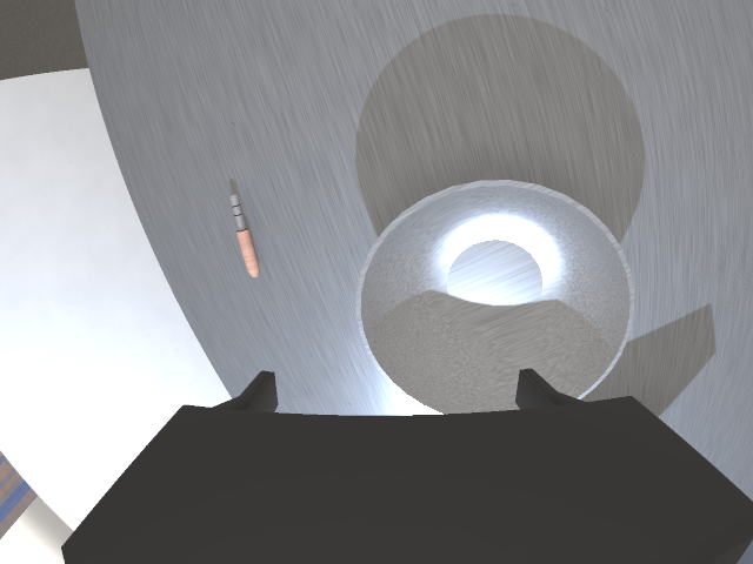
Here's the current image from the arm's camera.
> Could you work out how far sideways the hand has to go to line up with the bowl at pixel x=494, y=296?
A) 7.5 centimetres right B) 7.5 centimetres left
A
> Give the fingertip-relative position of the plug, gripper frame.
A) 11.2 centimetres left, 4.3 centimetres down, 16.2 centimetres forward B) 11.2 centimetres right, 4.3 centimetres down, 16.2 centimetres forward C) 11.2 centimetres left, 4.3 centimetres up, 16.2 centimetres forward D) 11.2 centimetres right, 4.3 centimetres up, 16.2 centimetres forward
C
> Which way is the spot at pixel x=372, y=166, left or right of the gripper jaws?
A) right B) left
B
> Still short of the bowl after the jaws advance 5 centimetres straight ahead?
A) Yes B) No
A
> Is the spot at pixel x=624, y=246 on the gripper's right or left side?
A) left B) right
B
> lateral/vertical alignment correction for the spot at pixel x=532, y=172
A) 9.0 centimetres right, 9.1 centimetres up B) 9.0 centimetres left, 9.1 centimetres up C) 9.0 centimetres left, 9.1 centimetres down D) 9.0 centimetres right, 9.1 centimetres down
A
